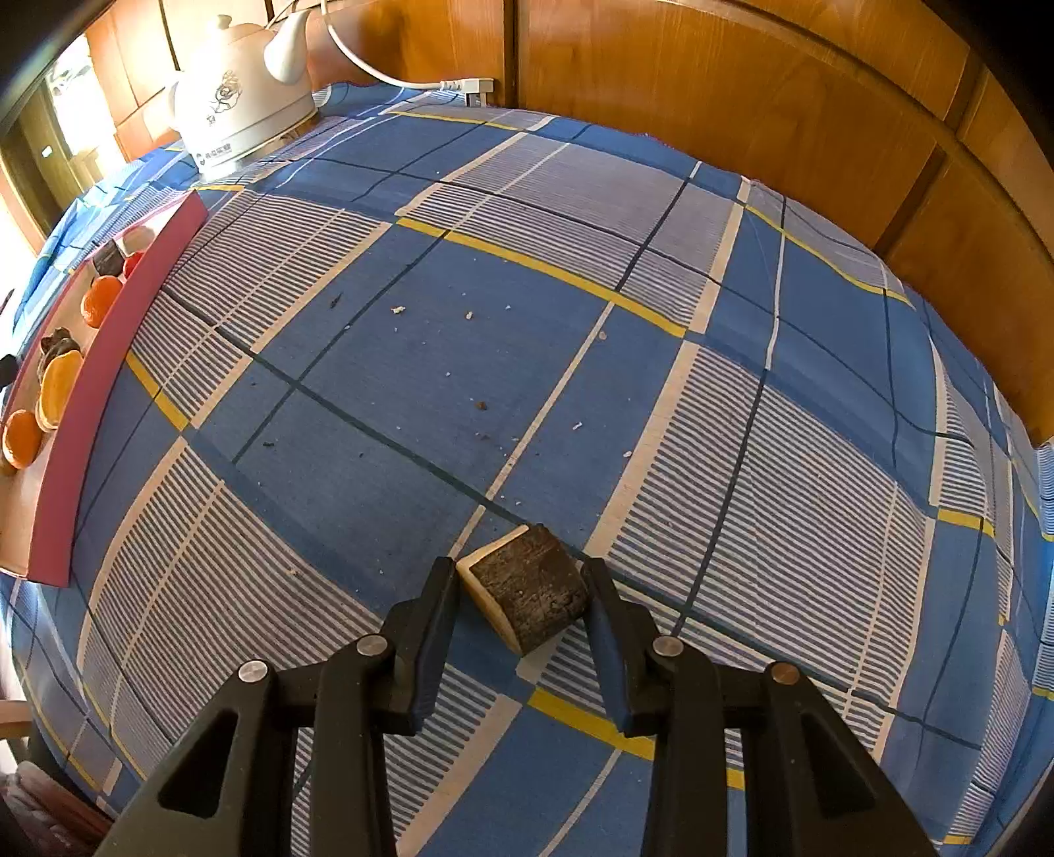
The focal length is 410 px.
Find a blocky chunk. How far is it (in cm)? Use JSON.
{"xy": [529, 587], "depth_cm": 9.5}
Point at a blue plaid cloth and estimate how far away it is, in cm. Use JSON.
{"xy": [408, 389], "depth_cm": 15.0}
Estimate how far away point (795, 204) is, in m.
0.225
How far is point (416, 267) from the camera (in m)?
0.177
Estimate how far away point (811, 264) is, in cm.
19.5
